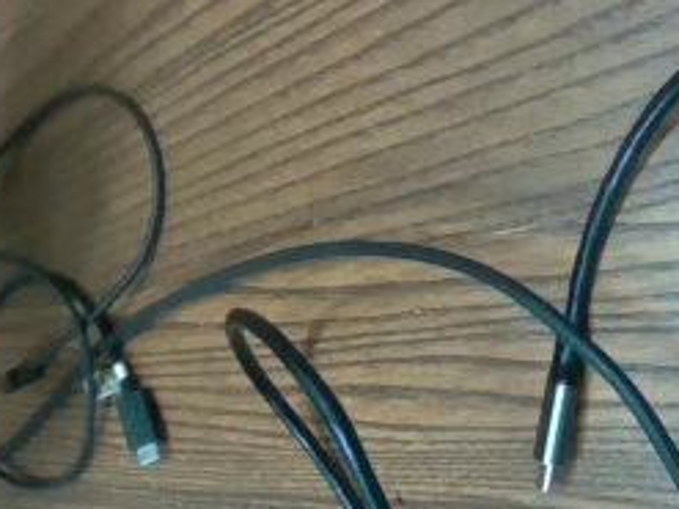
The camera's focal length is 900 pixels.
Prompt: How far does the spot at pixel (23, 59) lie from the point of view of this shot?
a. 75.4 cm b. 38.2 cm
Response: b

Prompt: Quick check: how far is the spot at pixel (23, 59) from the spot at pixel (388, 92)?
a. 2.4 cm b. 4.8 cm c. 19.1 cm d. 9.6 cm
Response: c

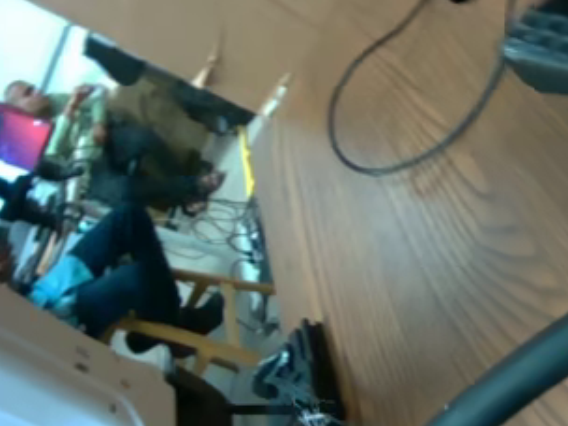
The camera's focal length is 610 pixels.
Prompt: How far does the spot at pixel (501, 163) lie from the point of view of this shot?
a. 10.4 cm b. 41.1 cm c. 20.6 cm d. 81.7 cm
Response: b

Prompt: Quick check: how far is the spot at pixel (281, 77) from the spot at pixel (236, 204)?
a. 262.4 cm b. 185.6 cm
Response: a

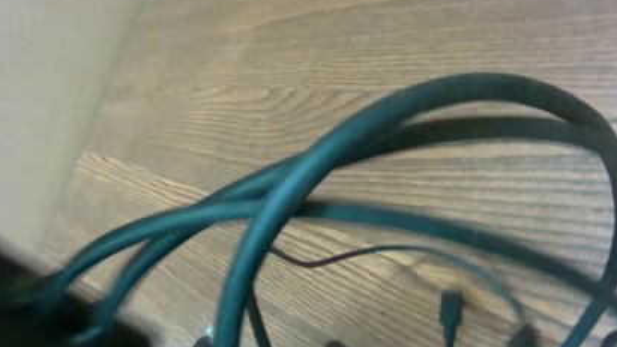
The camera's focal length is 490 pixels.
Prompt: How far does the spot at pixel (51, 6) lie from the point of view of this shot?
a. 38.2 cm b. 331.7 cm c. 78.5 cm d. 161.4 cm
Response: c

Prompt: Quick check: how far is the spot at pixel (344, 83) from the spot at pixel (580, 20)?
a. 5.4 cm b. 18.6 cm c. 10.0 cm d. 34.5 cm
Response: b

